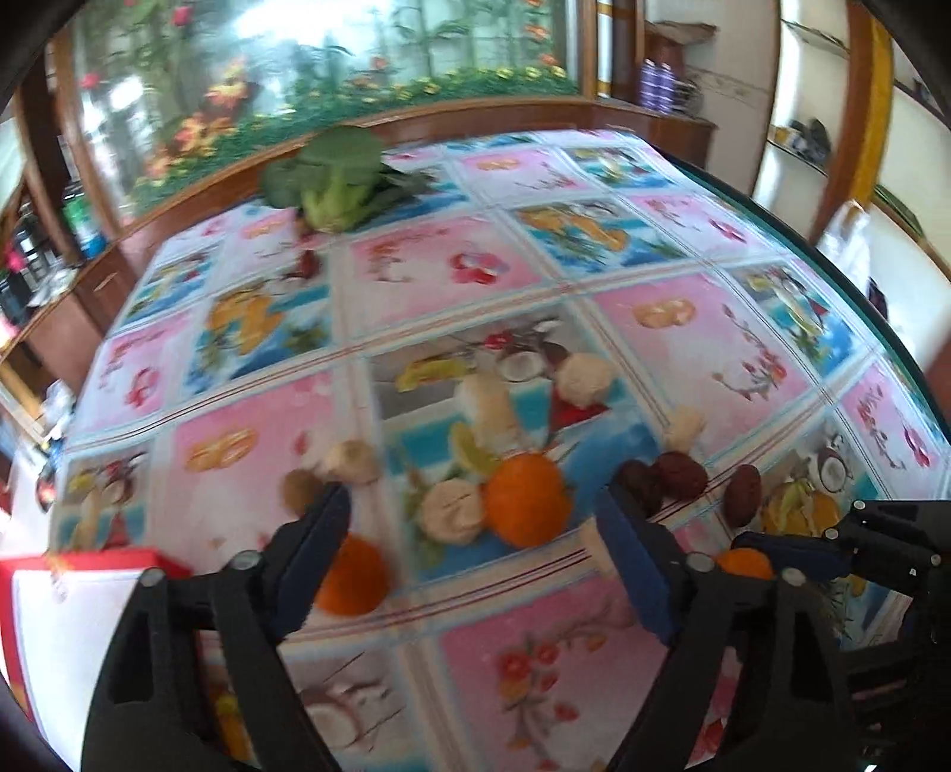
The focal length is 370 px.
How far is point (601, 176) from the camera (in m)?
0.38
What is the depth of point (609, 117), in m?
1.02
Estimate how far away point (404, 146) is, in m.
0.97
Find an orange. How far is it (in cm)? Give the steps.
Position in the image: (526, 502)
Opposite edges: (485, 516), (565, 486)
Apparent size = √((565 − 485)² + (516 − 486)²) = 85 px
Actual size ≈ 3.0 cm
Depth = focal length × actual size ÷ apparent size = 370 × 3.0 ÷ 85 = 13.1 cm
